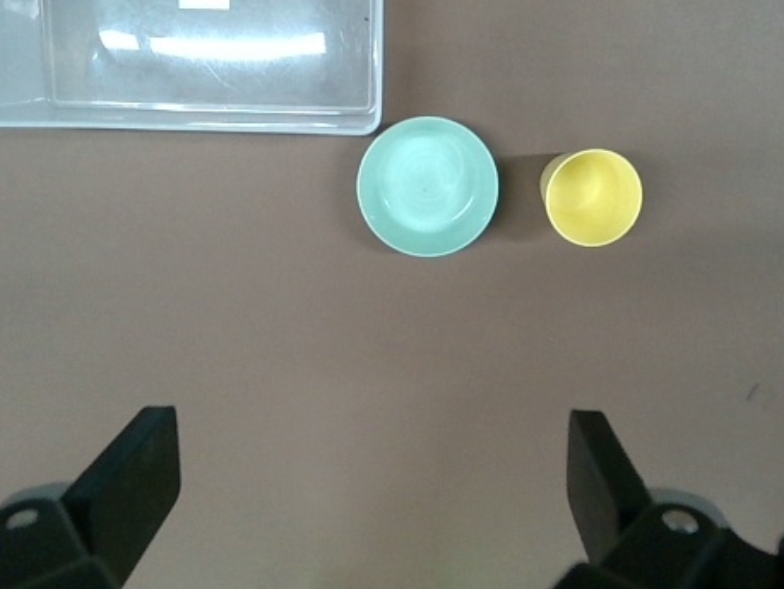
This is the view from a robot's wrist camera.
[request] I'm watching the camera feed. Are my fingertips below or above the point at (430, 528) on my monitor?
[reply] Above.
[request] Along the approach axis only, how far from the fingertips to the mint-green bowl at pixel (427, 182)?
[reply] 17.5 inches.
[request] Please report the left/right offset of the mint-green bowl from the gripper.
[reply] Right 0.8 inches.
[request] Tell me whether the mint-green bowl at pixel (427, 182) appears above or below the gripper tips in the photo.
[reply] Above.
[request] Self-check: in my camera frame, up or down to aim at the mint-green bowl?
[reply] Up.
